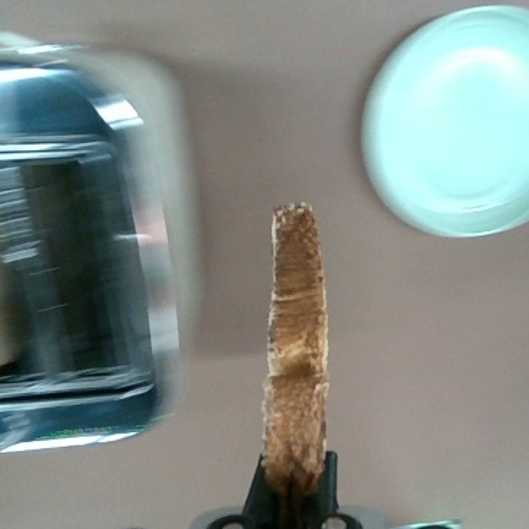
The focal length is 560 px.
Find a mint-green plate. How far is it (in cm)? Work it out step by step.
Location: (482, 106)
Endpoints: (479, 7), (479, 234)
Apparent size = 234 − 7 = 227 px
Real size ≈ 19.8 cm
Distance from the camera = focal length × real size / apparent size = 560 × 19.8 / 227 = 48.8 cm
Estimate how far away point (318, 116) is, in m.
0.489
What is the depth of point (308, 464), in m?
0.133
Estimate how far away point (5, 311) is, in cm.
32.9
